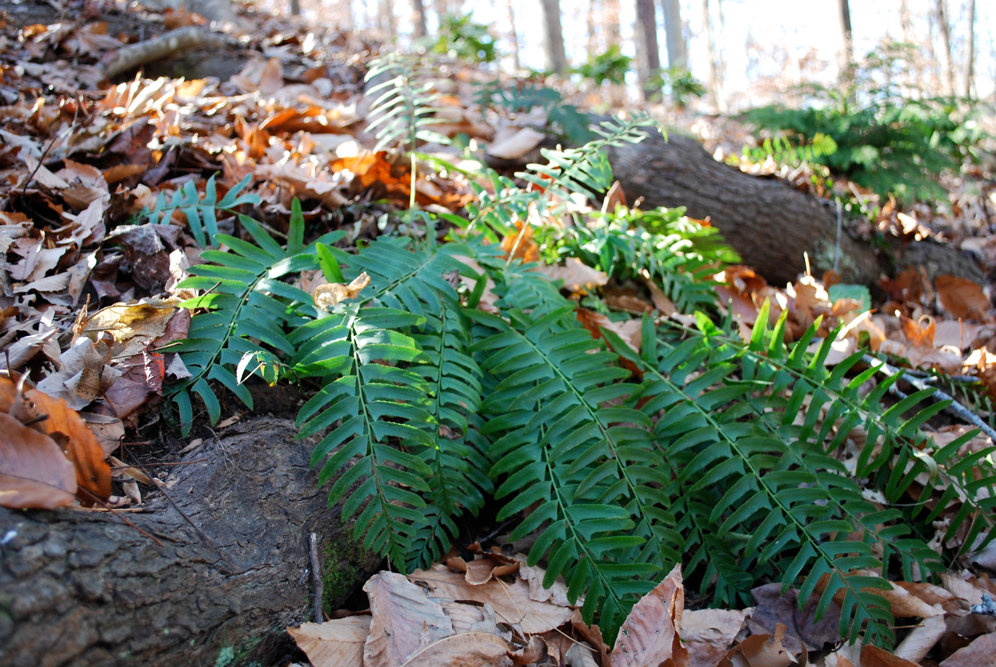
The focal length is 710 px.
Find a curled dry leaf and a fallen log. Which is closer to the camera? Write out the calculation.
Curled dry leaf: pixel (496, 596), depth ≈ 57.1 cm
Fallen log: pixel (764, 216), depth ≈ 116.1 cm
Comparison: 57.1 < 116.1
Answer: curled dry leaf
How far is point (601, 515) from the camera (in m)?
0.560
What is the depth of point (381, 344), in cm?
54.3
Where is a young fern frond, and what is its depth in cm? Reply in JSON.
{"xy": [576, 459], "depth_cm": 57.8}
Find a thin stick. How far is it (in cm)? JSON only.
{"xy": [316, 578], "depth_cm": 53.1}
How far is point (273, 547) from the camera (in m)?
0.517
